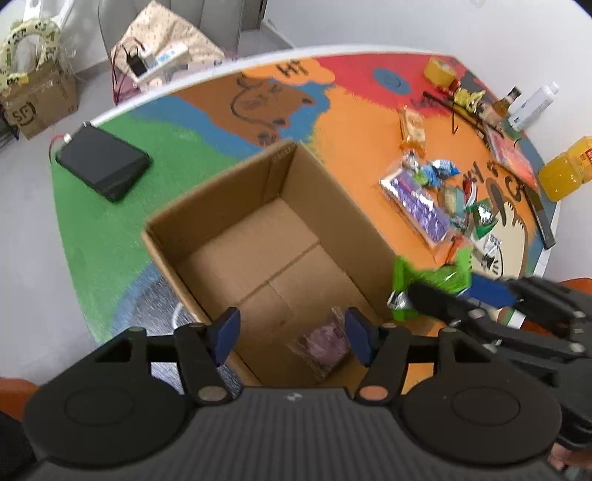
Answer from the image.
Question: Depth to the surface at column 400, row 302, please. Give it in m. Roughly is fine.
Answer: Roughly 0.17 metres.

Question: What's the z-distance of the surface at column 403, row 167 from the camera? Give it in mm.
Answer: I'd estimate 363 millimetres.

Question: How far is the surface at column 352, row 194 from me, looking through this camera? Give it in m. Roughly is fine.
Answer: Somewhere near 0.35 metres.

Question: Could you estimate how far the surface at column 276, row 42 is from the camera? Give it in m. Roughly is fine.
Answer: Roughly 1.53 metres from the viewpoint.

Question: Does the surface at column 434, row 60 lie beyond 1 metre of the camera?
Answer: No

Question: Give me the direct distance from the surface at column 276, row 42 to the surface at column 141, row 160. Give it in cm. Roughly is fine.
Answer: They're about 181 centimetres apart.

